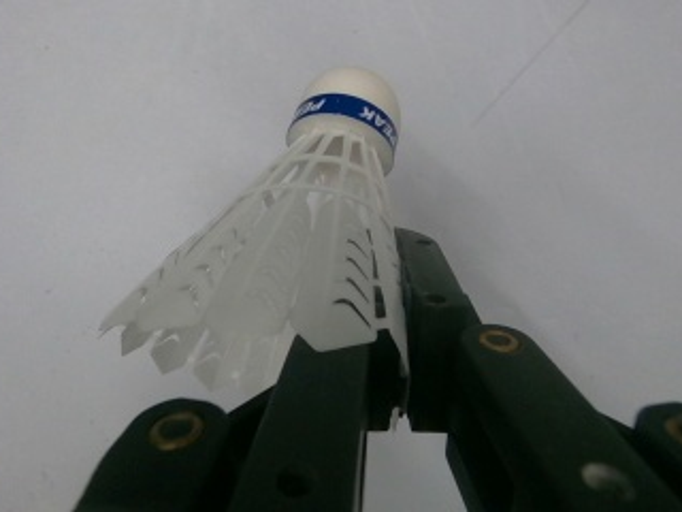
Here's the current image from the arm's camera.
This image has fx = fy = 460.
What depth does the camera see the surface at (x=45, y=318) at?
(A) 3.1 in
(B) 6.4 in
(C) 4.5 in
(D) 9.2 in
B
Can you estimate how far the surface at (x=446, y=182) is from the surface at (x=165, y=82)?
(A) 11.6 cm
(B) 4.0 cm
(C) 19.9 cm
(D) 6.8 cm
A
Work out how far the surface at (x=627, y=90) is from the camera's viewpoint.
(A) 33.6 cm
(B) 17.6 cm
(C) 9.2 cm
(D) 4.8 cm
B
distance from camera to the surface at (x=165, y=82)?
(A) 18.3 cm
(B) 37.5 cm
A
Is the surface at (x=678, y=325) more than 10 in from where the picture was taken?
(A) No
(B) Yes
A
